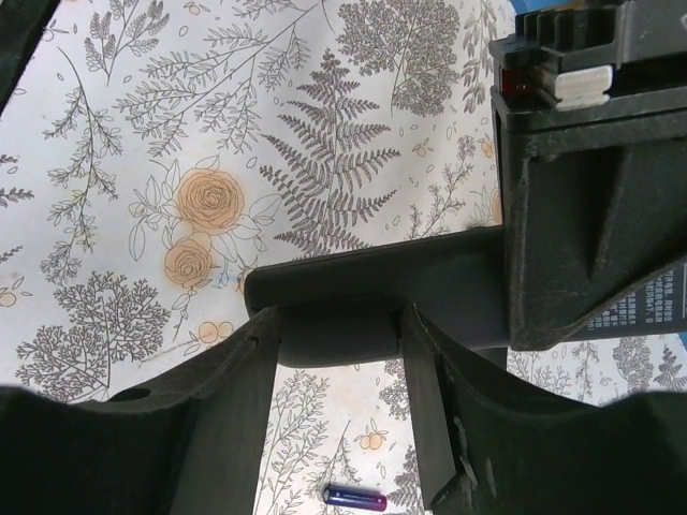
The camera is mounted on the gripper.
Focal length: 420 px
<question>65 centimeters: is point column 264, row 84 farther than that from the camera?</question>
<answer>nope</answer>
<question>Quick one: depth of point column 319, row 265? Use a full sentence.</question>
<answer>In camera coordinates, point column 319, row 265 has a depth of 15.6 centimeters.</answer>
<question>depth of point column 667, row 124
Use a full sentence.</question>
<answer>Point column 667, row 124 appears at a camera distance of 8.4 centimeters.</answer>
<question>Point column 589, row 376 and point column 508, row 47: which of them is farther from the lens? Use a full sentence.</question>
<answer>Comparing point column 508, row 47 and point column 589, row 376, the more distant object is point column 589, row 376.</answer>
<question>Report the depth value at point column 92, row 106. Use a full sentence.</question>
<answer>The camera is separated from point column 92, row 106 by 23.6 centimeters.</answer>
